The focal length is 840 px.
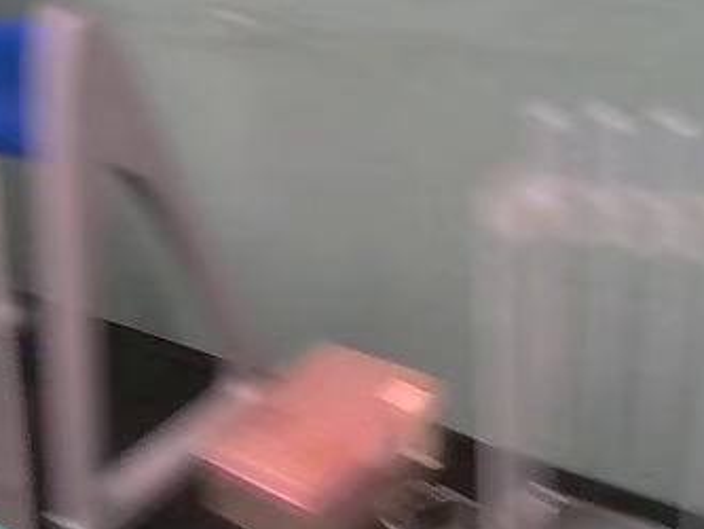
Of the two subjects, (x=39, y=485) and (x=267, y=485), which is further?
(x=39, y=485)

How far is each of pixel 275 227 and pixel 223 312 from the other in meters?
0.42

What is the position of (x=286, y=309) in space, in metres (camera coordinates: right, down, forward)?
(-0.078, 0.054, 0.968)

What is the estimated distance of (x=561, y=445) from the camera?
2.534ft

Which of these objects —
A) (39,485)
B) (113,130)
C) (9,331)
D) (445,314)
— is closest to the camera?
(113,130)

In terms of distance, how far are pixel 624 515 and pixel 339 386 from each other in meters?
0.16

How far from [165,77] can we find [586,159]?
493mm

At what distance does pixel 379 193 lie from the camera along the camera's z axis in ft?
2.67

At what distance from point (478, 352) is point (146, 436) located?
378mm

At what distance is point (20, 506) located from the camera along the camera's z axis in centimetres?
48.2

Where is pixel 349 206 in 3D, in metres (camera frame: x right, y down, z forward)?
(-0.004, -0.057, 0.842)

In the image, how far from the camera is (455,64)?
708 millimetres

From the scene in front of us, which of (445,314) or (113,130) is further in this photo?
(445,314)

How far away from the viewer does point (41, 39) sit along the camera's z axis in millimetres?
395

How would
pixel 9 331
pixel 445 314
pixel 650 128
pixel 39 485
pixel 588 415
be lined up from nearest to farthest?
1. pixel 39 485
2. pixel 650 128
3. pixel 9 331
4. pixel 588 415
5. pixel 445 314

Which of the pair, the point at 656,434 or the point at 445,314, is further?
the point at 445,314

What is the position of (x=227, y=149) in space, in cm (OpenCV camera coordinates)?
(-13.8, -12.6, 91.5)

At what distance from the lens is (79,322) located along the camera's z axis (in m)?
0.41

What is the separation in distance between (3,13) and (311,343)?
1.965 ft

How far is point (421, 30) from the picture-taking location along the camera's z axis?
2.336 ft

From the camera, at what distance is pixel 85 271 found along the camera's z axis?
40.9cm

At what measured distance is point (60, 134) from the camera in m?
0.39

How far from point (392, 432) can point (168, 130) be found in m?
0.62
